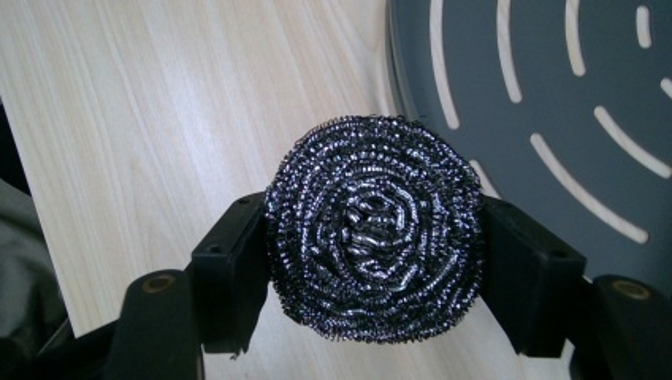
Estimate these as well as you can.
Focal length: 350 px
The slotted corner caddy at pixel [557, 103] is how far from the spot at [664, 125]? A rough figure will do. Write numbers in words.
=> Six centimetres
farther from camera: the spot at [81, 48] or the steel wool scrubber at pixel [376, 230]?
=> The spot at [81, 48]
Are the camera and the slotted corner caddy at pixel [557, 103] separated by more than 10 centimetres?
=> Yep
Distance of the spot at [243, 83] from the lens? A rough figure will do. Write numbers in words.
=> Twenty-two centimetres
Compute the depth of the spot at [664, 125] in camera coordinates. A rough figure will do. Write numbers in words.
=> Twenty centimetres
